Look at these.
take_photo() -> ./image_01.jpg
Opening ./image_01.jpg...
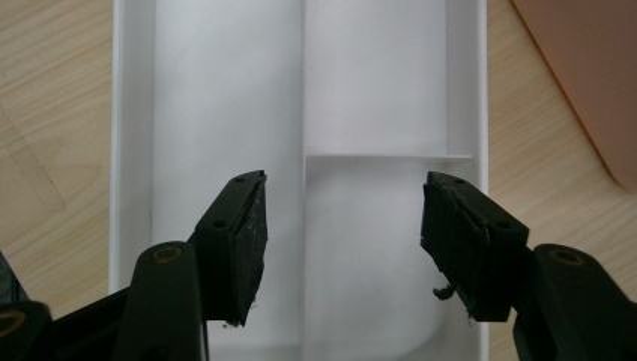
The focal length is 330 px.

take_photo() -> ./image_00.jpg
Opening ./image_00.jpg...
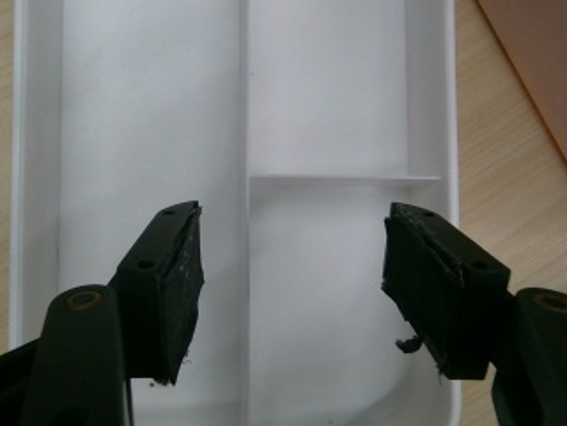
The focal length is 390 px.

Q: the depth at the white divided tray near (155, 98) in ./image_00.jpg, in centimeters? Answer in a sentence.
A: The depth is 15.6 cm.
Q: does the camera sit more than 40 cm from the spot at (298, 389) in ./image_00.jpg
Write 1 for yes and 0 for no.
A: 0
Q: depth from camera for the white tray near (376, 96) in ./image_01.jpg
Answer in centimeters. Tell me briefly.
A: Approximately 16.6 cm.
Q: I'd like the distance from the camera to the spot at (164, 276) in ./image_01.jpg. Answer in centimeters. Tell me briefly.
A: About 6.2 cm.
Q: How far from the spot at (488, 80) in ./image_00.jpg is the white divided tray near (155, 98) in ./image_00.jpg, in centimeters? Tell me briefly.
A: Best guess: 15.1 cm.
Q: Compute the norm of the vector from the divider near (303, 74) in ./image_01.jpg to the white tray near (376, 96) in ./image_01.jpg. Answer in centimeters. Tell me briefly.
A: Roughly 3.9 cm in a straight line.
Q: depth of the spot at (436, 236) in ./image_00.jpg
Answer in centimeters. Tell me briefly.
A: Estimated at 8.7 cm.
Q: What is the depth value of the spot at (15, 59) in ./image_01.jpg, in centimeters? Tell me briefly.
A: 15.5 cm from the camera.
